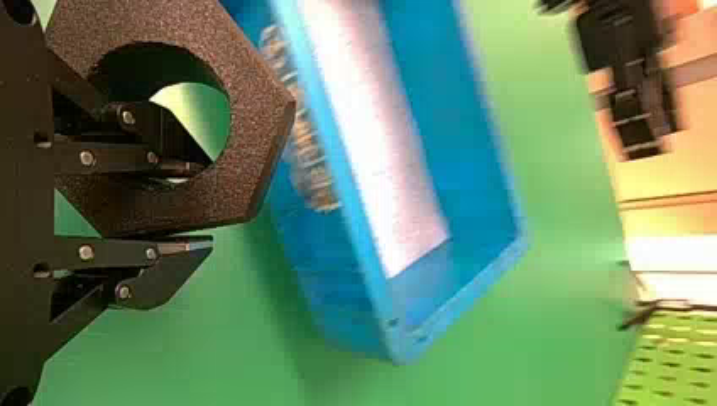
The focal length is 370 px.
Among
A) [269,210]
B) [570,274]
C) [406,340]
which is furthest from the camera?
[570,274]

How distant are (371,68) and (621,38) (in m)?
0.230

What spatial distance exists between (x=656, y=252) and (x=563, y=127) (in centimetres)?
173.0

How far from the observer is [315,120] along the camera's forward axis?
0.777 feet

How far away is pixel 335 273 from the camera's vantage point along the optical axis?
290mm

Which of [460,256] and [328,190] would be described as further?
[460,256]

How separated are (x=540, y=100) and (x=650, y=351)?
66.1 cm

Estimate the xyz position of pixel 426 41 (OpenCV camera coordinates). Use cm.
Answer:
(7.3, -18.0, 39.7)

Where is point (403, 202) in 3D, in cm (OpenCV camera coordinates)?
(4.9, -0.5, 41.5)

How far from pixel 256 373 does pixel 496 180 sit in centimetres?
30.0

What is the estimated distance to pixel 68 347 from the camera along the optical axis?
0.749 feet

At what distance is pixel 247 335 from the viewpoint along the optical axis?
299mm

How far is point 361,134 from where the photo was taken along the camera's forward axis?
384 millimetres

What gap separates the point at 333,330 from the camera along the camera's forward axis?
304 millimetres

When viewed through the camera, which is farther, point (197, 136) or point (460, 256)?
point (460, 256)

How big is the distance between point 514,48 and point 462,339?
0.536 metres

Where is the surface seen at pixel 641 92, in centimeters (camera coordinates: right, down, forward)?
(19.8, -8.0, 25.4)

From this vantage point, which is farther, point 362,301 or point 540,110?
point 540,110

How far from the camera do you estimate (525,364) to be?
1.850 feet

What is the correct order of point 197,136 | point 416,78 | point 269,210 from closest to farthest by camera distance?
point 197,136, point 269,210, point 416,78

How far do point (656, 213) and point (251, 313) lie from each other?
8.242 feet

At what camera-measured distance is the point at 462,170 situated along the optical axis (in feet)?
1.365

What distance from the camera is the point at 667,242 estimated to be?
2029 mm
